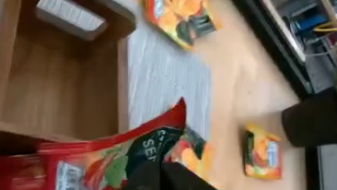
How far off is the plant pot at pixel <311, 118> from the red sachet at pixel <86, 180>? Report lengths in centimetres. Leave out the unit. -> 41.3
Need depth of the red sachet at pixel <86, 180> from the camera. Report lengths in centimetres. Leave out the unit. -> 11.6
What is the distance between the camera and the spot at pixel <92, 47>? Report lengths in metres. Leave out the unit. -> 0.204
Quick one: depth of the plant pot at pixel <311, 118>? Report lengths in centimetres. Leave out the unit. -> 45.6
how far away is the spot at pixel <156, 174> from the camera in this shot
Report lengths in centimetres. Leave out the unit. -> 8.8
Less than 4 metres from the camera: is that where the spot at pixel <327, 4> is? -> Yes
